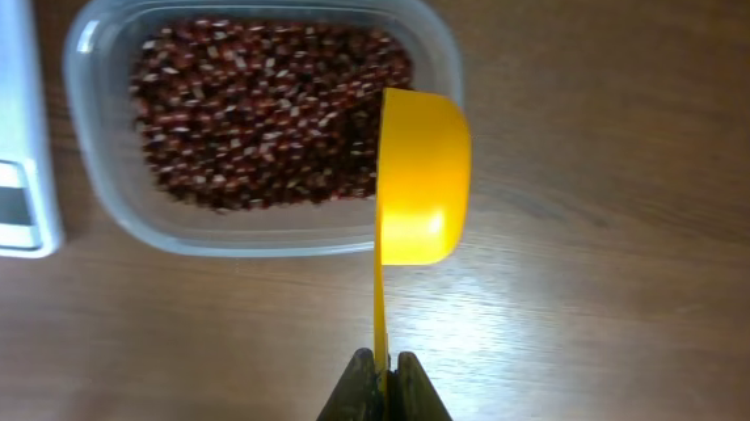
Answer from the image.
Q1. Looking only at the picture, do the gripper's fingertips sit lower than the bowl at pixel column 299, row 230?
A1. Yes.

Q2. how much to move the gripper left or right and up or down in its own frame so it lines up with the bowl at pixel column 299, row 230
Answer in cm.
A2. The in-plane displacement from the gripper axis to the bowl at pixel column 299, row 230 amounts to 4.6 cm to the left and 2.4 cm down.

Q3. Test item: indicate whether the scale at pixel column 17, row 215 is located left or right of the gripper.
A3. Relative to the end effector, the scale falls on the left.

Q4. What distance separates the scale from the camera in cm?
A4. Along the camera's viewing axis, the scale is 23.4 cm out.

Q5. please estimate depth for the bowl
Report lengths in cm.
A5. The depth at the bowl is 21.2 cm.

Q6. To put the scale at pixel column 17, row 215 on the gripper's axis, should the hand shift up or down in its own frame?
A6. For pointing at the scale at pixel column 17, row 215, the required vertical shift in gripper coordinates is down.

